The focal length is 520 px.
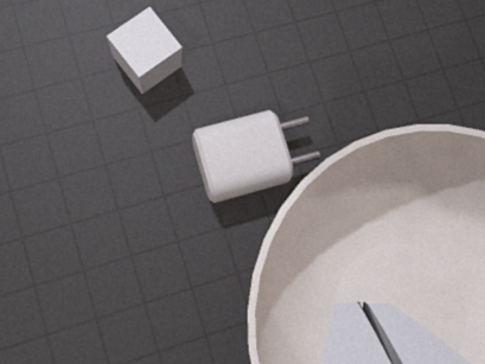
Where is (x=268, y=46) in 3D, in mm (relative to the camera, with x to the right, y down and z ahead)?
(14, -76, 288)

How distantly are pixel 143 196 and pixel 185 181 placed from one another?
0.023 meters

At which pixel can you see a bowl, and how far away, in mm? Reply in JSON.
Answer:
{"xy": [435, 258], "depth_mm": 278}

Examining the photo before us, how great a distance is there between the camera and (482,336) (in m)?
0.274

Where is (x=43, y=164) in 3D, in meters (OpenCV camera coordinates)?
(-0.102, -0.009, 0.263)

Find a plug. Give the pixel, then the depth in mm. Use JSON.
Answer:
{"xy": [245, 154], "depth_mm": 251}

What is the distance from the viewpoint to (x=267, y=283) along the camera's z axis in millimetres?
233

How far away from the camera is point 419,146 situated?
0.812ft

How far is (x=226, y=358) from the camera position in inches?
10.26

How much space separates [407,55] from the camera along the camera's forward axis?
11.72 inches

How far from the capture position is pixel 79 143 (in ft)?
0.875

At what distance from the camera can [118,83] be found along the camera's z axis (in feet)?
0.899

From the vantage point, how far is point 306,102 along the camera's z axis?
0.938ft

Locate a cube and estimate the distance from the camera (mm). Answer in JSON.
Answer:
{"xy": [145, 50], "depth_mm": 252}
